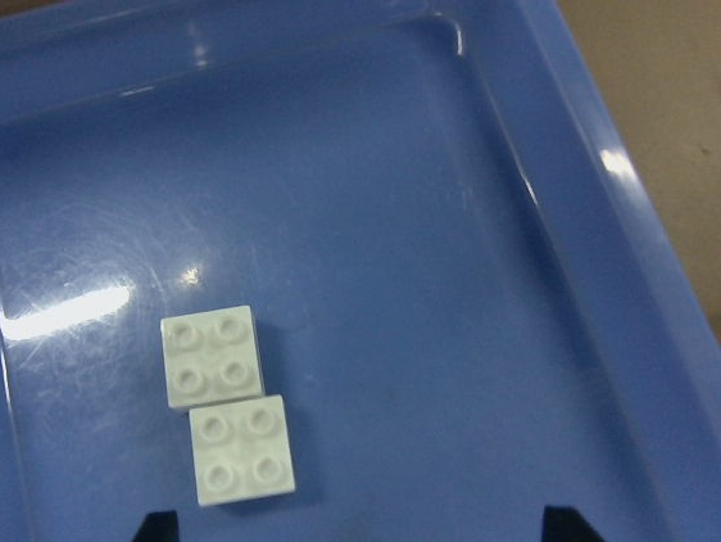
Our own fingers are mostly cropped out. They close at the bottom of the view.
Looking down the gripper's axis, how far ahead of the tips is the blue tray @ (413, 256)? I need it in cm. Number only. 8.0
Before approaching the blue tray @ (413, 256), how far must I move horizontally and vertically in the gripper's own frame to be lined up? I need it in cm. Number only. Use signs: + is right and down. (2.7, -7.2)
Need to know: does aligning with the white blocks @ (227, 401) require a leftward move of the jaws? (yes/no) Yes.
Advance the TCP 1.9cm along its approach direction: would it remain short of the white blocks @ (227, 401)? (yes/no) Yes.
